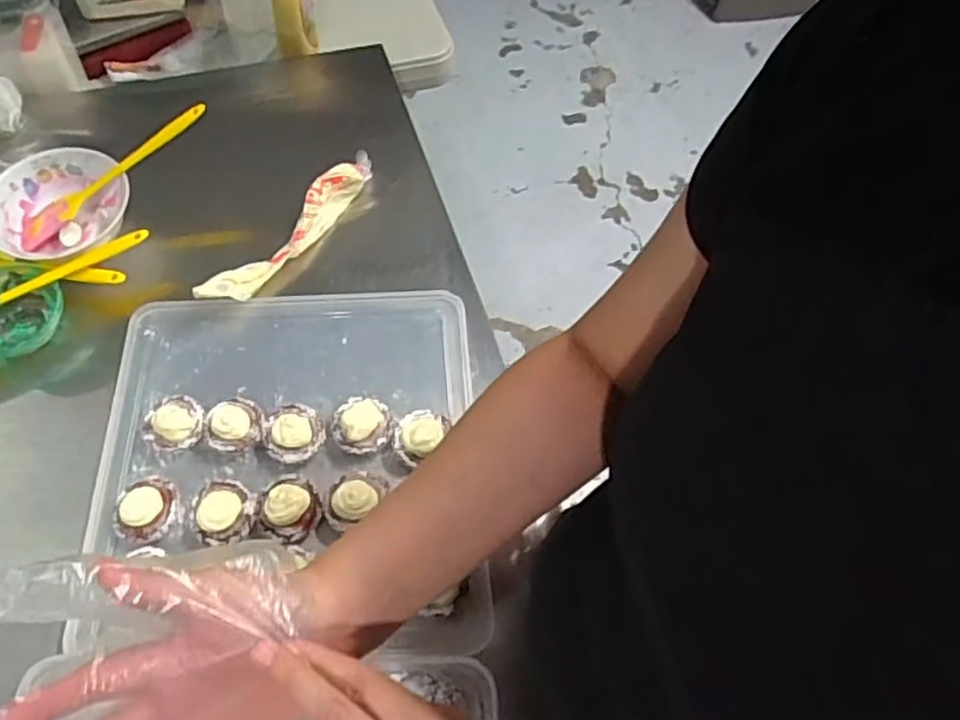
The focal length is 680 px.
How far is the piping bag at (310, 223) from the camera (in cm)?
64.0
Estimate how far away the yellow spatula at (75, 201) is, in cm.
63.6
